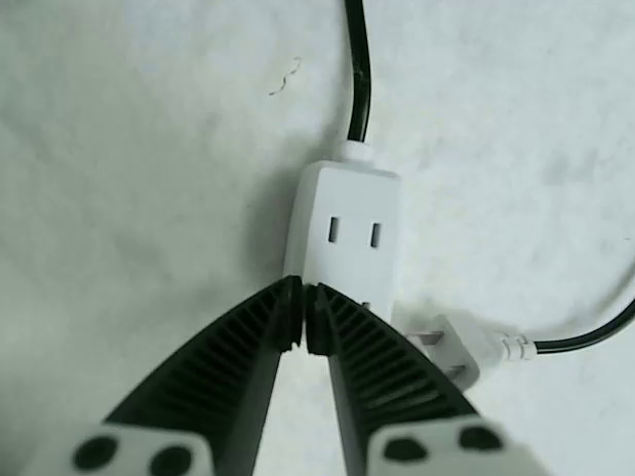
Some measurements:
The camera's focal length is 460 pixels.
Could you estimate how far the point at <314, 204> is from the camera?
[A] 130.5 cm
[B] 30.6 cm
[C] 63.2 cm
[D] 14.9 cm
Answer: [D]
Could you estimate how far the point at <198, 245> is from the camera?
[A] 10.5 cm
[B] 15.5 cm
Answer: [B]
Could you estimate how far the point at <76, 62> is from the camera?
[A] 7.7 cm
[B] 2.5 cm
[C] 13.4 cm
[D] 4.4 cm
Answer: [C]
